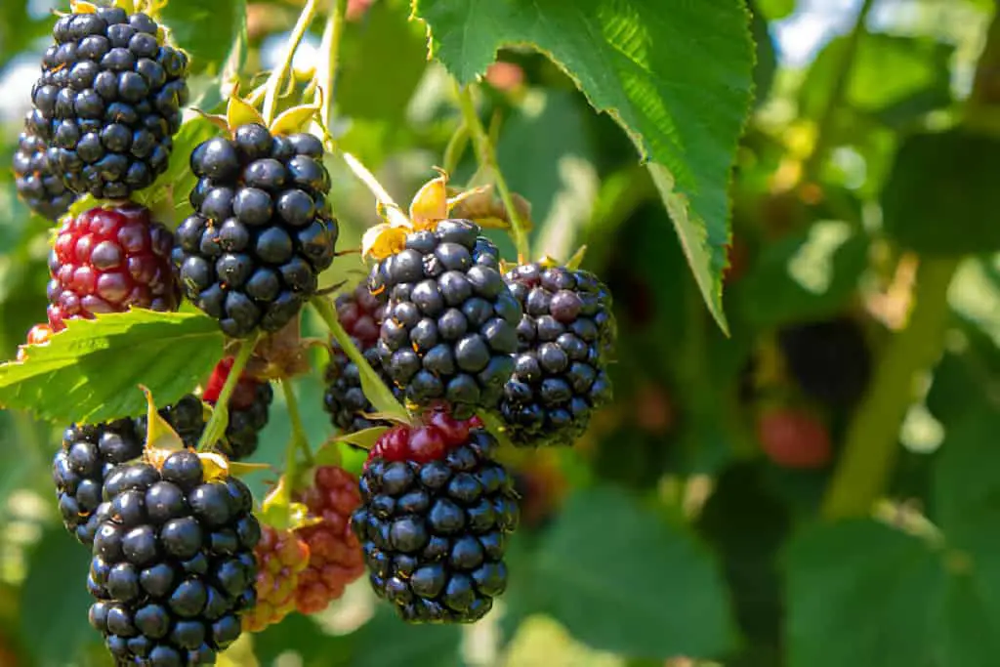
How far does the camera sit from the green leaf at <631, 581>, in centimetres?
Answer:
37
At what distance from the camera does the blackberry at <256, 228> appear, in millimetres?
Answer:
189
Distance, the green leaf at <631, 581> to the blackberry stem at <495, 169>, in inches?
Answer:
7
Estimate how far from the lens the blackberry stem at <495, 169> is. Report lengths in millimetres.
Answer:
217
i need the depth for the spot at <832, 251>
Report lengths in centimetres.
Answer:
34
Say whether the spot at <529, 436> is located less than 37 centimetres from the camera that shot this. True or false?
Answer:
true
